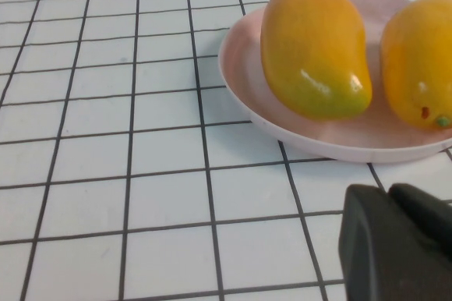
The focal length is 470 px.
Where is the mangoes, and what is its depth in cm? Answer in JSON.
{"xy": [316, 51], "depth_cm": 27.9}
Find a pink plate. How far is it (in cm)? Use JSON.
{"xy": [245, 94], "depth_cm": 33.3}
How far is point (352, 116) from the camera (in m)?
0.280
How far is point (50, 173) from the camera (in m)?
0.294
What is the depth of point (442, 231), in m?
0.086
